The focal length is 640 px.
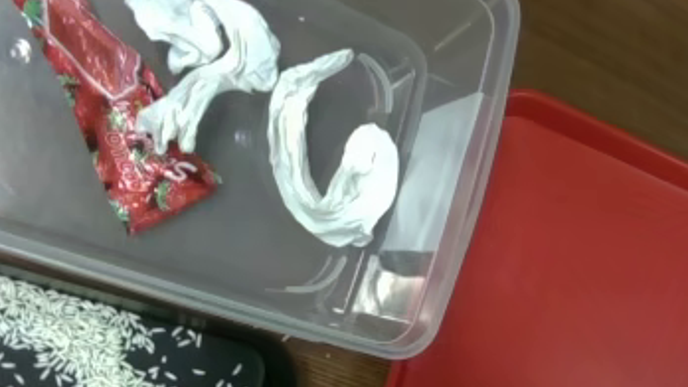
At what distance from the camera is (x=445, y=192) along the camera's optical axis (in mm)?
295

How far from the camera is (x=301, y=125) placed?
13.64 inches

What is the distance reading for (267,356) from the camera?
347 mm

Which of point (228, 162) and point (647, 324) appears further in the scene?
point (647, 324)

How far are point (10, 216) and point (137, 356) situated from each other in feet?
0.304

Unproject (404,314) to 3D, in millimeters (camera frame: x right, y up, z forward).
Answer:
(27, -55, 284)

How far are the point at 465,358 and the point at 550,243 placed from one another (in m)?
0.093

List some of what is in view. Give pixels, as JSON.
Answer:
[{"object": "clear tub", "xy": [479, 56]}]

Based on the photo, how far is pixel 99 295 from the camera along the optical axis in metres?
0.328

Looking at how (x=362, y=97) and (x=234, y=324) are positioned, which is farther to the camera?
(x=362, y=97)

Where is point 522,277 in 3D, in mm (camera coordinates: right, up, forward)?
(113, -53, 396)

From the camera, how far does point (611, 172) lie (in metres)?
0.425

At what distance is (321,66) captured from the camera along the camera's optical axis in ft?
1.145

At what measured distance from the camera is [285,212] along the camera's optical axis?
0.358 m

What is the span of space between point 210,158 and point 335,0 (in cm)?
11.6

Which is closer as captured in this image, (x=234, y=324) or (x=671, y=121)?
(x=234, y=324)

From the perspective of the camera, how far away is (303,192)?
1.119ft

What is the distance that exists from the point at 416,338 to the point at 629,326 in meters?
0.221
